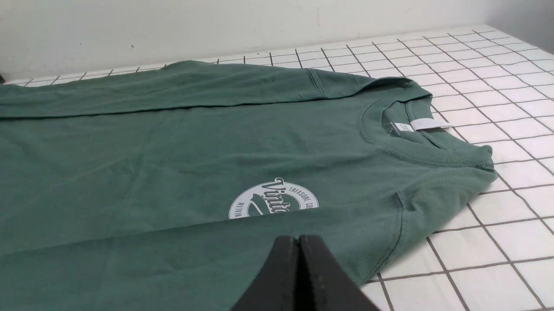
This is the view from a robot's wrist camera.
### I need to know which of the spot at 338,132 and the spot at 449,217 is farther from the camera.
Of the spot at 338,132 and the spot at 449,217, the one with the larger depth is the spot at 338,132.

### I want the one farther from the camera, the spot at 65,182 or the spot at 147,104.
Out of the spot at 65,182 and the spot at 147,104, the one further from the camera is the spot at 147,104.

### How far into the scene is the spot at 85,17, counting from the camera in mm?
From the viewpoint of this photo, the spot at 85,17 is 675 mm away.

